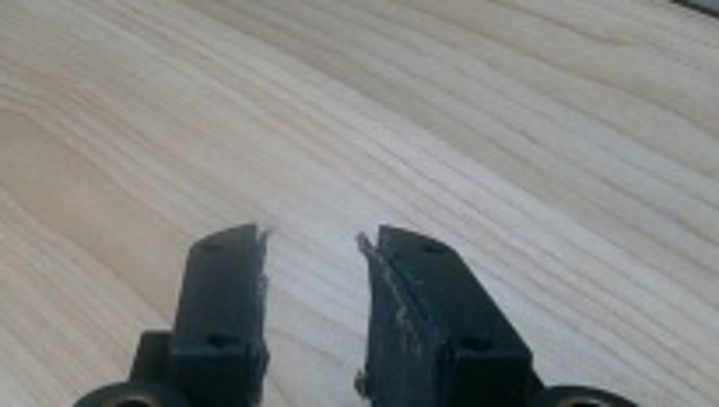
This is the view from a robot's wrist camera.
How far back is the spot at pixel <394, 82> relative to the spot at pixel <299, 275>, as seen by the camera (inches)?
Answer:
Around 1.5 inches
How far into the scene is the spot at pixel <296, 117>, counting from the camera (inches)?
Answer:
Around 8.5 inches
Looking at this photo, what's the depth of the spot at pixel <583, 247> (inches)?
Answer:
Around 7.2 inches
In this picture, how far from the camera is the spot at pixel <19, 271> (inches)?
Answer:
Around 7.4 inches
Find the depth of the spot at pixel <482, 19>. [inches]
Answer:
Around 9.2 inches
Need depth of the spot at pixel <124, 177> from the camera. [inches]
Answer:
Around 8.1 inches
